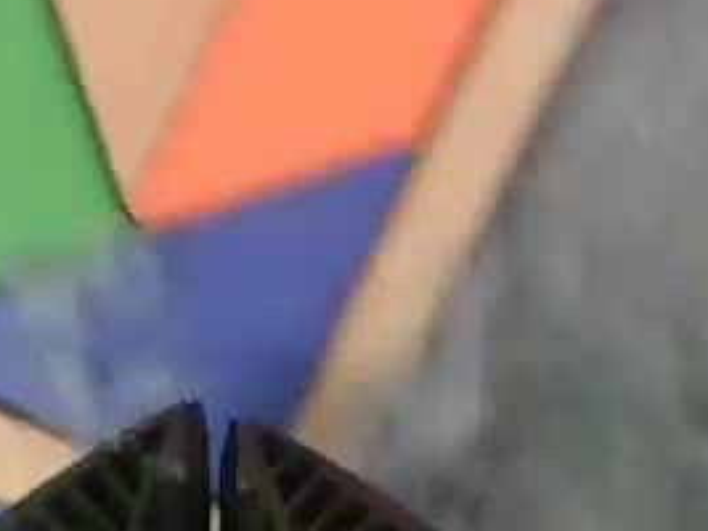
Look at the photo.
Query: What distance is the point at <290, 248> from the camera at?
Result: 14.4 centimetres
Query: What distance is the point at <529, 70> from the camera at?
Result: 14.5 centimetres
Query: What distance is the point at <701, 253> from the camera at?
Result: 15.7 centimetres
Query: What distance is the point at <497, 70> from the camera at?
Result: 14.5 centimetres
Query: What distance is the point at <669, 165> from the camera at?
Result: 15.6 centimetres
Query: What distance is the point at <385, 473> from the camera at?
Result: 15.4 centimetres
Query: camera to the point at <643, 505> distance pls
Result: 15.8 centimetres
